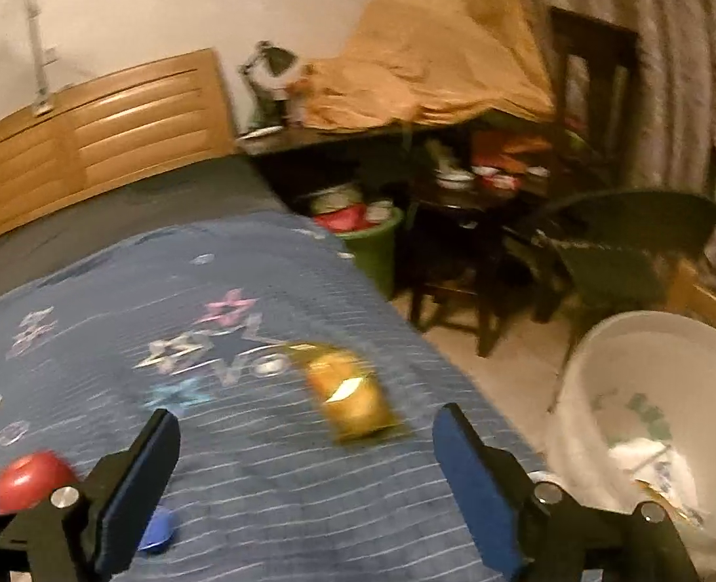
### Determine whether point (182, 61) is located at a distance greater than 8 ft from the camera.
No.

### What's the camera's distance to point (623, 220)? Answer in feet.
2.2 ft.

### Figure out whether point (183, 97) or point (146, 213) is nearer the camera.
Point (146, 213).

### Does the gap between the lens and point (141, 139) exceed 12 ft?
No.

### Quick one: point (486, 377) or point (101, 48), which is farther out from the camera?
Point (101, 48).

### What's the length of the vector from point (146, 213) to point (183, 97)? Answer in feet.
2.6 ft.

